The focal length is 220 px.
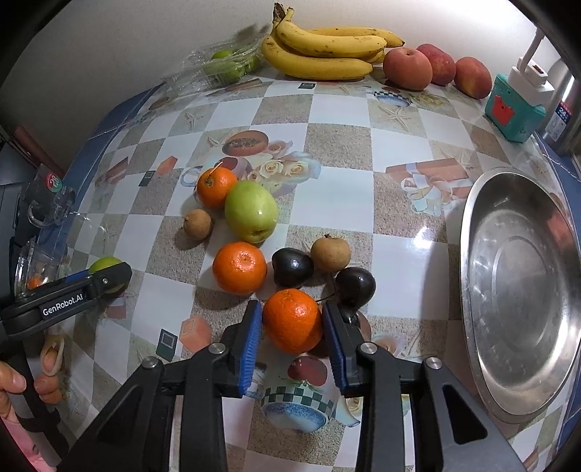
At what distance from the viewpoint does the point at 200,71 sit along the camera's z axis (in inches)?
10.40

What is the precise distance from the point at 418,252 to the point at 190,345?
0.639 feet

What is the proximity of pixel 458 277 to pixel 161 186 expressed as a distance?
0.31 metres

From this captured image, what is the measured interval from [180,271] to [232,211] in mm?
78

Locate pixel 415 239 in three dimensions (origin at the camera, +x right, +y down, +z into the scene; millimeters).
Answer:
(100, -8, 157)

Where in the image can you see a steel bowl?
(523,290)

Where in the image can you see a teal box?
(516,108)

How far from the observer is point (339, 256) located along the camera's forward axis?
0.14 m

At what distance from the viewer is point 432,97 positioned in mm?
214

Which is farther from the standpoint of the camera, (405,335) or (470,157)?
(470,157)

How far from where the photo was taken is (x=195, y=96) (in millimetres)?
292

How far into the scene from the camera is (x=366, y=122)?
20.5cm

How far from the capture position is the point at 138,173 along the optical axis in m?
0.24

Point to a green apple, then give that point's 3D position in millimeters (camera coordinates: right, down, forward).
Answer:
(251, 211), at (-26, -26, 149)

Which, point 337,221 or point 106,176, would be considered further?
point 106,176

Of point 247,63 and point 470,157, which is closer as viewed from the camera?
point 470,157

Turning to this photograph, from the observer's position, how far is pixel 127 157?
264mm

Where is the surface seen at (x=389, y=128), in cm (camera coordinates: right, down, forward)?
(10.9, -13.2, 19.9)

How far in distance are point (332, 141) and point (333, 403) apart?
9.00 inches

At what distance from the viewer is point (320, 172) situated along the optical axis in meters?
0.19
